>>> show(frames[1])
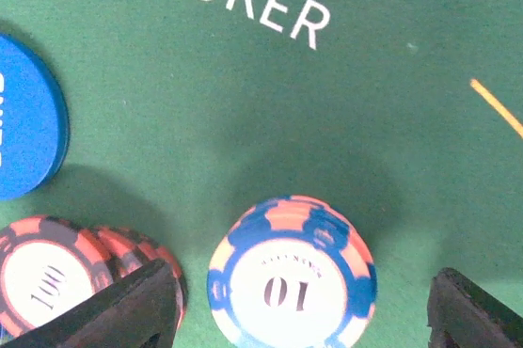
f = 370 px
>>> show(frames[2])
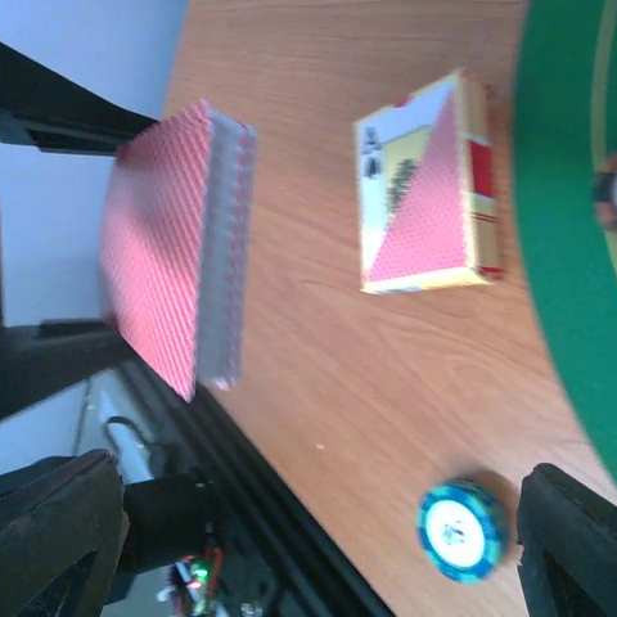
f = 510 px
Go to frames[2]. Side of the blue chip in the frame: right.
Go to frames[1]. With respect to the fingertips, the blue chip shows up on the left side of the frame.
